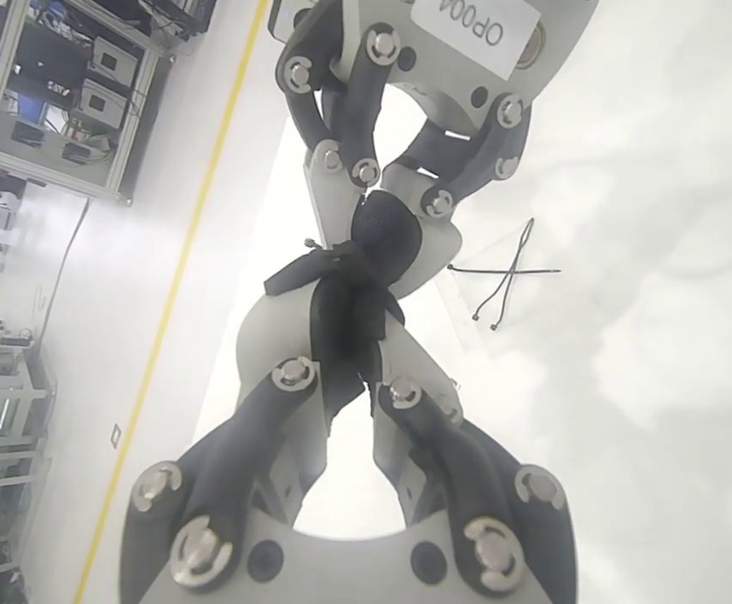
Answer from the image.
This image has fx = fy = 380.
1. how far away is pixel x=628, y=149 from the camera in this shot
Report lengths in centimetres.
approx. 28.9 cm
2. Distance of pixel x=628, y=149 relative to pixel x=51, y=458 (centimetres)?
approx. 402.6 cm
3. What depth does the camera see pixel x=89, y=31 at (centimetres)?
approx. 252.0 cm
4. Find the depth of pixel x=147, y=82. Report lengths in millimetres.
approx. 2700 mm
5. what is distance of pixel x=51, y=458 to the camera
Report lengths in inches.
approx. 116.3 in
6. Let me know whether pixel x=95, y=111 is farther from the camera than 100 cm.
yep
